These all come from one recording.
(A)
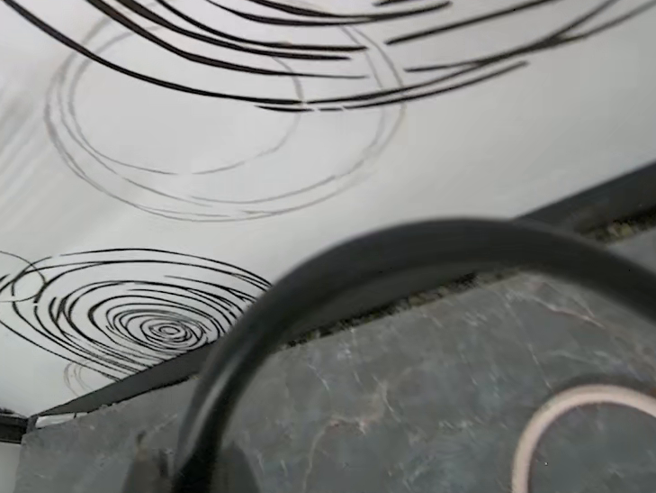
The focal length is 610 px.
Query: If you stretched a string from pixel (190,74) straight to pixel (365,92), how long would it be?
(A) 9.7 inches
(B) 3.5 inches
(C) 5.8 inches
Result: B
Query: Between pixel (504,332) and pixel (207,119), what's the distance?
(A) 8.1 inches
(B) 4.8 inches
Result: A
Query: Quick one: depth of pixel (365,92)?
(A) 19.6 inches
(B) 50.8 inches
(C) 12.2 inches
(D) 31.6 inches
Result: C
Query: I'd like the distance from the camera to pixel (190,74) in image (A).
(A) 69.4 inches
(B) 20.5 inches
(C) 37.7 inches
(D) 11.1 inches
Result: D
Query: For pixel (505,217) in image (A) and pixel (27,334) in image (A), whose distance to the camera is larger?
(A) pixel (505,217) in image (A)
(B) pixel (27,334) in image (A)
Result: B
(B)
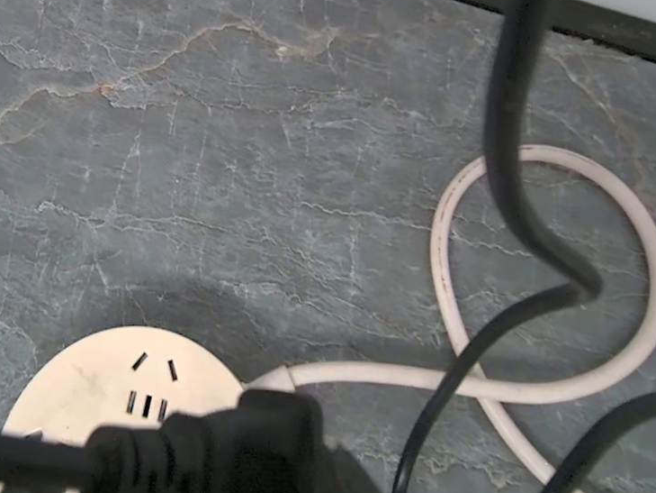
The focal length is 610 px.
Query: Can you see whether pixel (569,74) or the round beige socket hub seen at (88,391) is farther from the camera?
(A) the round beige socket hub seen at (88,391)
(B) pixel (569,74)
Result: B
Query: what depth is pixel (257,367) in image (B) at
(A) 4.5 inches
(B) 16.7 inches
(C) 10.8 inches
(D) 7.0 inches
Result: C
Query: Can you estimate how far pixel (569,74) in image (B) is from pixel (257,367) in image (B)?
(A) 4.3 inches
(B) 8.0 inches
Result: B
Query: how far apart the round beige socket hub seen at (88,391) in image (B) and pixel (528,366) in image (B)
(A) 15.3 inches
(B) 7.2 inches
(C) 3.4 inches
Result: B
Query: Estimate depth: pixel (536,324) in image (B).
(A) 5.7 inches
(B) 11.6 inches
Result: B
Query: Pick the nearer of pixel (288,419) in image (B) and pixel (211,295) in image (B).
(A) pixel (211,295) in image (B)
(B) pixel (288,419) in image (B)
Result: B
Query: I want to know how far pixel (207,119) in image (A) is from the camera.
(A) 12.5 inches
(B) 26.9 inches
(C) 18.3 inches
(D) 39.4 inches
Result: A
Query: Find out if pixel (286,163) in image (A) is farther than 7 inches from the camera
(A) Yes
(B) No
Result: A
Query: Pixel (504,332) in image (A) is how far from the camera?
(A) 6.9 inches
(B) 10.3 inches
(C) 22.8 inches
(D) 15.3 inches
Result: D
